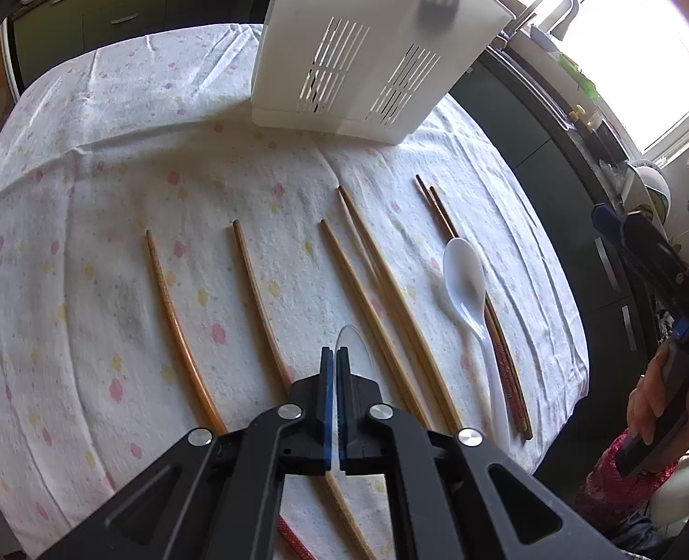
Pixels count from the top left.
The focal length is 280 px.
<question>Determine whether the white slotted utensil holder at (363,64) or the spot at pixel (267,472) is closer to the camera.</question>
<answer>The spot at pixel (267,472) sits closer.</answer>
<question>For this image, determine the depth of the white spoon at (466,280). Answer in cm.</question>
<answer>The camera is 18.6 centimetres from the white spoon at (466,280).</answer>
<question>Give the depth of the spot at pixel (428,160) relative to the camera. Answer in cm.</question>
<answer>Its depth is about 23.9 centimetres.</answer>
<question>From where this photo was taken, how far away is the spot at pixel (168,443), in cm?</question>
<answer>Around 9.4 centimetres.</answer>
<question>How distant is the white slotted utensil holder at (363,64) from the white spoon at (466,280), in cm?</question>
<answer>I get 16.1 centimetres.</answer>
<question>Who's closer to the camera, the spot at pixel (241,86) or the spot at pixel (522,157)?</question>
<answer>It's the spot at pixel (241,86).</answer>
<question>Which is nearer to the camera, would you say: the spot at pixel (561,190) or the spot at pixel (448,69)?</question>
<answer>The spot at pixel (448,69) is nearer the lens.</answer>
